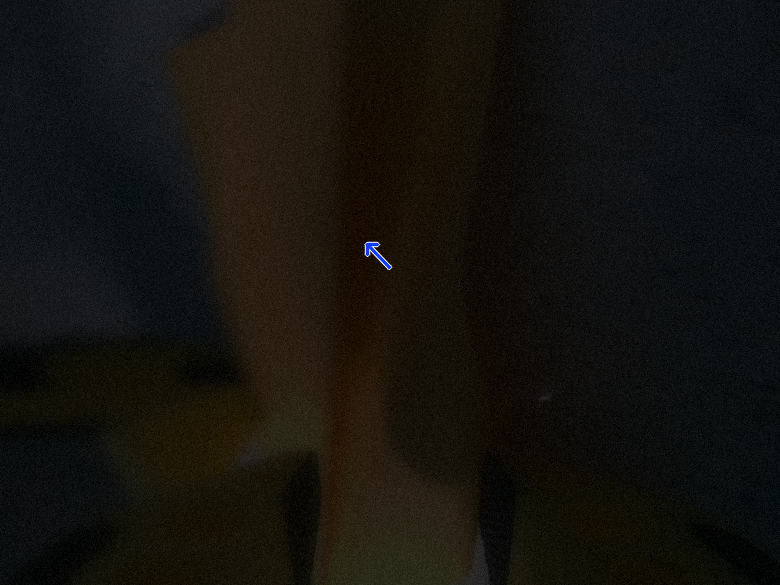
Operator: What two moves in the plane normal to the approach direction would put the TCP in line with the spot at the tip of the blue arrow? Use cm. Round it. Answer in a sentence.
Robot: The move is 1cm left and 4cm up.
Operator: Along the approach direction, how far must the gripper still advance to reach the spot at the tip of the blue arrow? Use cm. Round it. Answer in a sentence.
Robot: I'd say 2cm.
